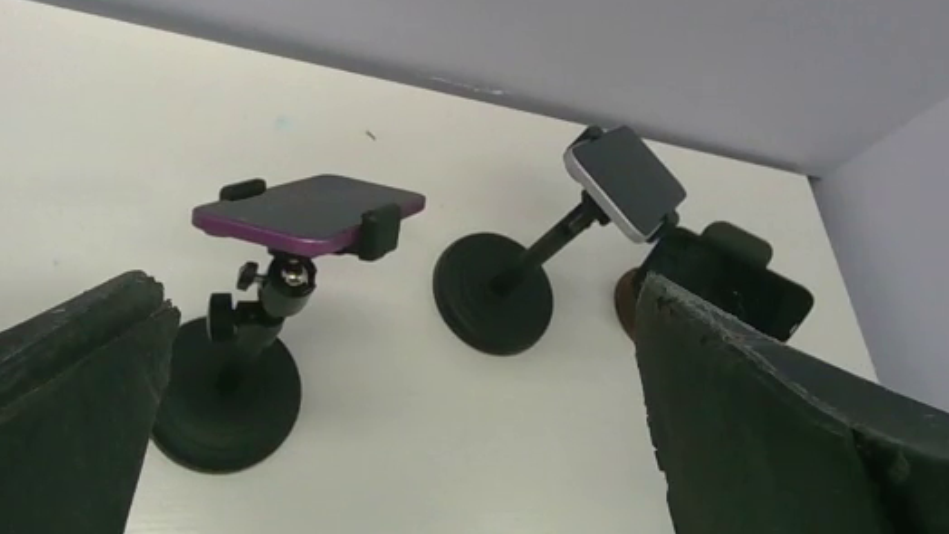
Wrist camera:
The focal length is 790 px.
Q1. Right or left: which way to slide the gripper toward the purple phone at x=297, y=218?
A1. Left, as far as I can tell.

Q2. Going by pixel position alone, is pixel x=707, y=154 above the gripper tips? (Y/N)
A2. Y.

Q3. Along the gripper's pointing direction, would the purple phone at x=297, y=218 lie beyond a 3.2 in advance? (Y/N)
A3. Y

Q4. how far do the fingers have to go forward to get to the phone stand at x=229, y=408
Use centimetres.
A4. The phone stand at x=229, y=408: 14.7 cm.

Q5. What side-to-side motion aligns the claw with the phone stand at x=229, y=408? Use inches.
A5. Roughly 5.2 in to the left.

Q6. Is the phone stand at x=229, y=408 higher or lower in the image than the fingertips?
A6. In the image, the phone stand at x=229, y=408 appears lower than the fingertips.

